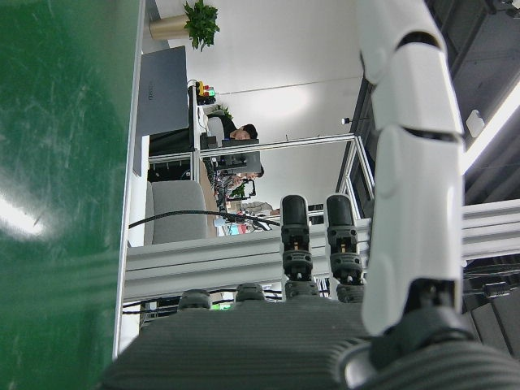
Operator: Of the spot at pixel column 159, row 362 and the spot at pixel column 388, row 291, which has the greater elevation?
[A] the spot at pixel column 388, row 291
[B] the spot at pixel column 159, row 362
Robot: A
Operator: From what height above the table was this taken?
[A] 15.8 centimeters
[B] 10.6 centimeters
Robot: B
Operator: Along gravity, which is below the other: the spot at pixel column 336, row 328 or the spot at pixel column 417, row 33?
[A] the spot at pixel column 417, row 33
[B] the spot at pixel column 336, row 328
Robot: B
